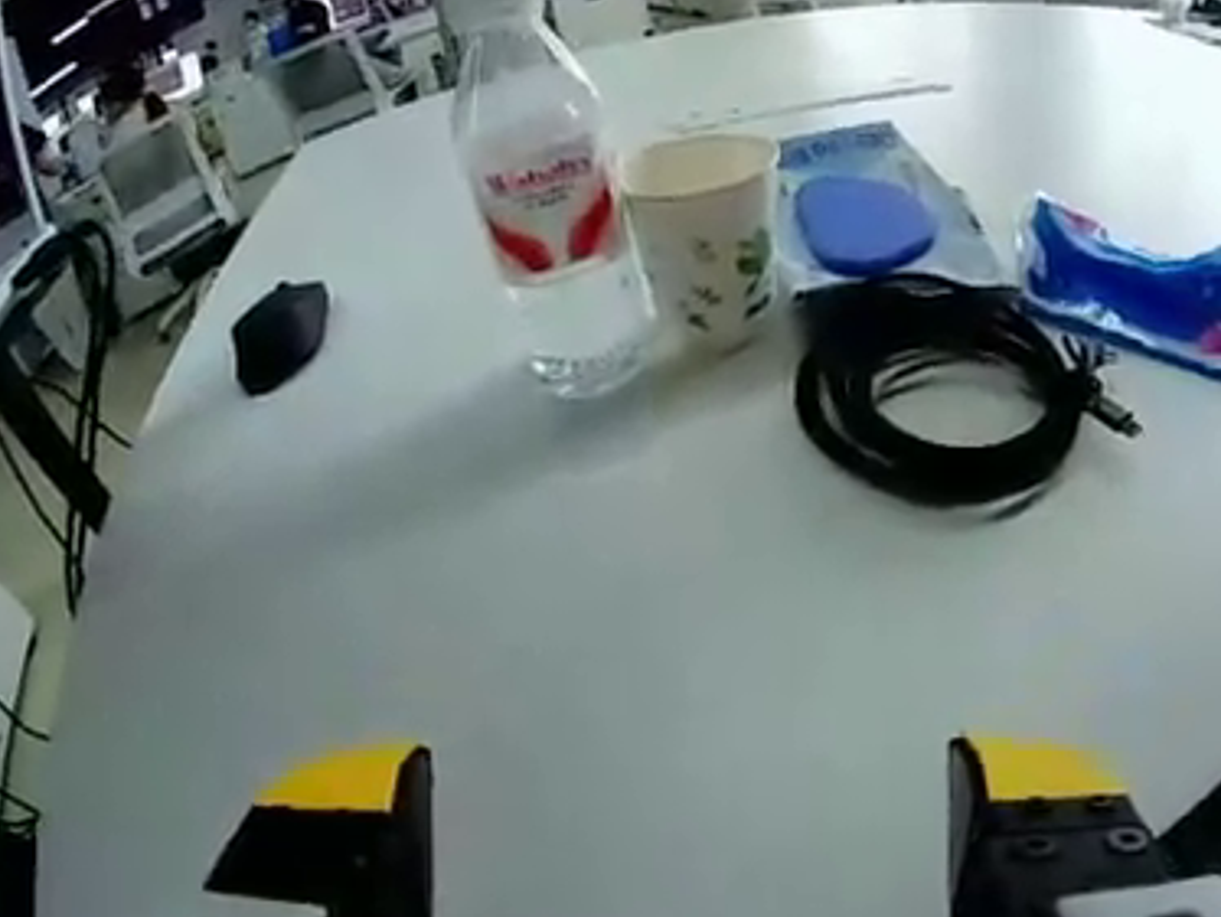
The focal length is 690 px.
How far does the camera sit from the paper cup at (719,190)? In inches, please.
The paper cup at (719,190) lies at roughly 9.6 inches from the camera.
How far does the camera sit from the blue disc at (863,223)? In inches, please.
The blue disc at (863,223) lies at roughly 14.0 inches from the camera.
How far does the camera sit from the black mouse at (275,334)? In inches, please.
The black mouse at (275,334) lies at roughly 13.5 inches from the camera.
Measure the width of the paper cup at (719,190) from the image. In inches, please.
The physical width of the paper cup at (719,190) comes out to 2.1 inches.
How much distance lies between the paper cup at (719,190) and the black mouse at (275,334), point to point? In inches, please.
The direct distance between the paper cup at (719,190) and the black mouse at (275,334) works out to 10.7 inches.
